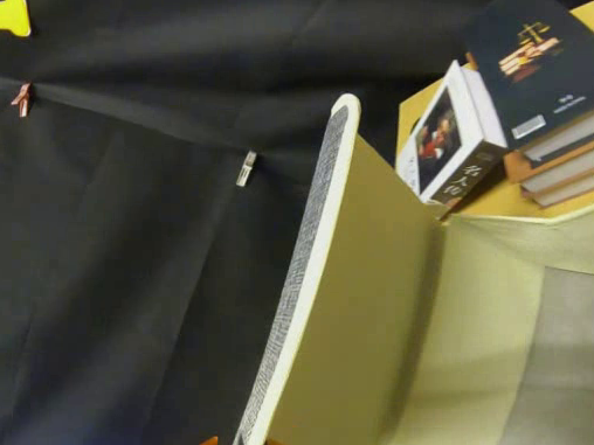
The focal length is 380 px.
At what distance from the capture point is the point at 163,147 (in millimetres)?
1080

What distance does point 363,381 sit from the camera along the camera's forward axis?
8.52 inches

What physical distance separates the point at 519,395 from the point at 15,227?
3.849ft

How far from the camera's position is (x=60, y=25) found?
2.420 feet

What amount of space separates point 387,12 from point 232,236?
2.517ft

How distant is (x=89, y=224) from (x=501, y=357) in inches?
39.03

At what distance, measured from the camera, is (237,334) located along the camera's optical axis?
0.970 metres

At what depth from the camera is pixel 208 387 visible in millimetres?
891

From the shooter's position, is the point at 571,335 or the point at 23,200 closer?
the point at 571,335

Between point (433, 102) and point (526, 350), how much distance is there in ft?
1.444

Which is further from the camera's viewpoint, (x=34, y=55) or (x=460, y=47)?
(x=34, y=55)

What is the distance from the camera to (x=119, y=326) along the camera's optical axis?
0.868 meters

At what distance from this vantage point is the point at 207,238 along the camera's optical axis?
1.032 meters

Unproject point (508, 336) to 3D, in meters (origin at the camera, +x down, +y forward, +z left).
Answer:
(0.117, 0.321, -0.212)

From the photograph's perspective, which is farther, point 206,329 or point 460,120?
point 206,329

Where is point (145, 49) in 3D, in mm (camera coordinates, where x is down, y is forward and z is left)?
(-519, 826, 353)

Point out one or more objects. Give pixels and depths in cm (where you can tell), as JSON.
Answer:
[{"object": "lid", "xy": [347, 317]}, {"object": "storage box", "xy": [565, 374], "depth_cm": 28.2}]

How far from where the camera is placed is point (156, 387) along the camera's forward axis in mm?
844
